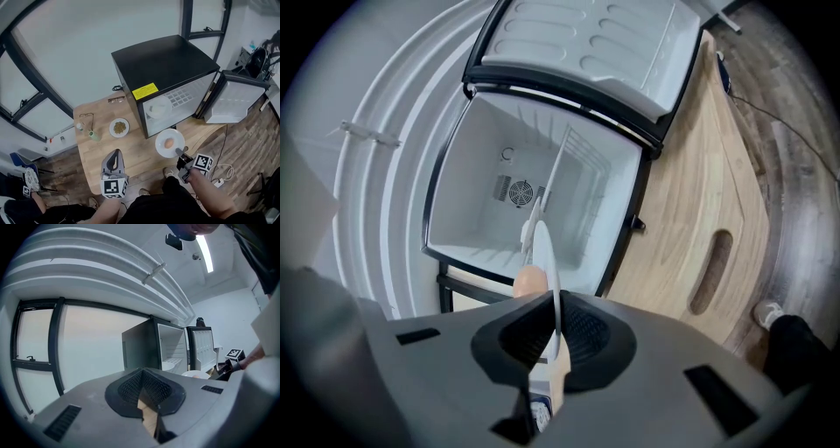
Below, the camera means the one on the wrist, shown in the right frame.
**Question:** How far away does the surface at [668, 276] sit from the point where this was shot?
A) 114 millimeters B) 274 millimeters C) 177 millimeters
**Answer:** C

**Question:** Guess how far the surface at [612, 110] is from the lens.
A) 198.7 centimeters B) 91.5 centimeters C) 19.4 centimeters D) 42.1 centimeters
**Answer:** C

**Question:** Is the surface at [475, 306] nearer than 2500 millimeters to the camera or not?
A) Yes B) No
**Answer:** A

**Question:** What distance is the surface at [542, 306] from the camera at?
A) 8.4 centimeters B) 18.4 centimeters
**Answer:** A

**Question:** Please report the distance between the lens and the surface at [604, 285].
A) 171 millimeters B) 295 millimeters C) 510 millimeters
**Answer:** B

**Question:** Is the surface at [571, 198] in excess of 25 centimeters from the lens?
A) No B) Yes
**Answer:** B

